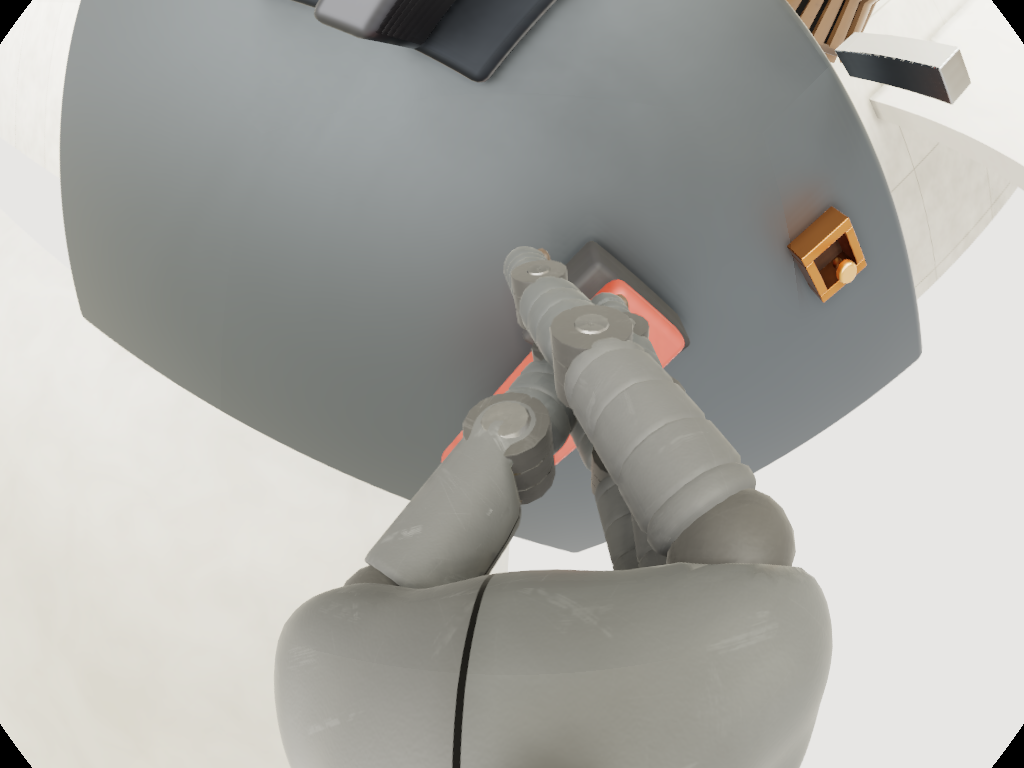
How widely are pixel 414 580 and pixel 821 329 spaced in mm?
493

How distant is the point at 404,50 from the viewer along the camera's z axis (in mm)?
188

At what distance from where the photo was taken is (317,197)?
0.904ft

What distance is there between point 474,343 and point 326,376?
212 millimetres

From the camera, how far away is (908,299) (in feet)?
0.913

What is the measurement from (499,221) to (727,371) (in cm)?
31.7

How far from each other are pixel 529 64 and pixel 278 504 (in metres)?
1.954

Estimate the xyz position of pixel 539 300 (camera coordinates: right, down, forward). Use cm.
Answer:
(0.7, -2.0, 8.9)

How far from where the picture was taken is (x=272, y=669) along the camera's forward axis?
103.7 cm

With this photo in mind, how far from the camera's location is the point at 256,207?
0.277 metres

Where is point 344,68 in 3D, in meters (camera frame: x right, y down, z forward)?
(-0.131, -0.247, 0.194)

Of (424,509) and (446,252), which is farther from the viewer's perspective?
(446,252)

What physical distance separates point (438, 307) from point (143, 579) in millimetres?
1856

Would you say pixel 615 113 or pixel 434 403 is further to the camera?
pixel 434 403

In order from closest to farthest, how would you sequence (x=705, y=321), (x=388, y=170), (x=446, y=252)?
(x=388, y=170) < (x=446, y=252) < (x=705, y=321)

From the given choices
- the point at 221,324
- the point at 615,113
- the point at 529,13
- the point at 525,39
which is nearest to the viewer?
the point at 529,13

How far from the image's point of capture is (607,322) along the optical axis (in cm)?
7.4

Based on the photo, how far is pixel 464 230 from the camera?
0.990 ft

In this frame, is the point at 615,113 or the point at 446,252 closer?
the point at 615,113

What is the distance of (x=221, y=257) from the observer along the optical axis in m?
0.314

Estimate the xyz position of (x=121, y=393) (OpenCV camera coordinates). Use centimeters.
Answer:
(-204.0, 5.0, 115.8)

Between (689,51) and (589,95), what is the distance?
0.296 ft

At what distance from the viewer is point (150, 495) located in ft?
3.544
